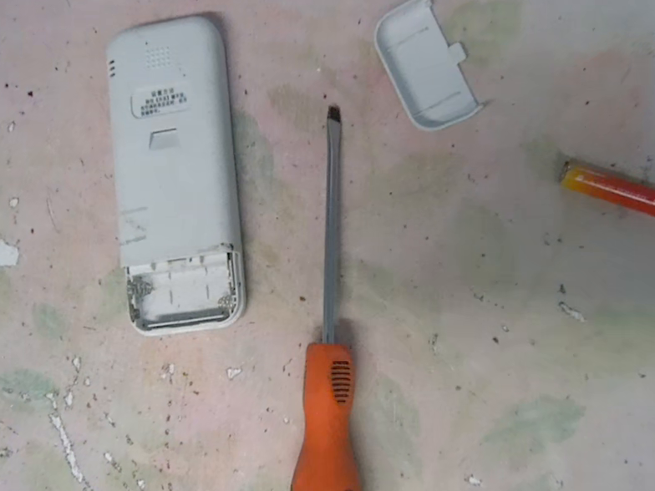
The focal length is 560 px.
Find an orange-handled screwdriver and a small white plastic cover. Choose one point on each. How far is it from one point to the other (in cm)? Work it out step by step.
Orange-handled screwdriver: at (327, 432), depth ≈ 23.6 cm
Small white plastic cover: at (427, 64), depth ≈ 25.5 cm
Offset across the image ≈ 15.6 cm
Depth offset = 25.5 - 23.6 = 1.9 cm
Total distance = √(offset across the image² + depth offset²) = √(15.6² + 1.9²) = 15.7 cm
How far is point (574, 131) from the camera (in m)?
0.245
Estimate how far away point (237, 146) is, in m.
0.267
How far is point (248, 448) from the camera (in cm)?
25.5
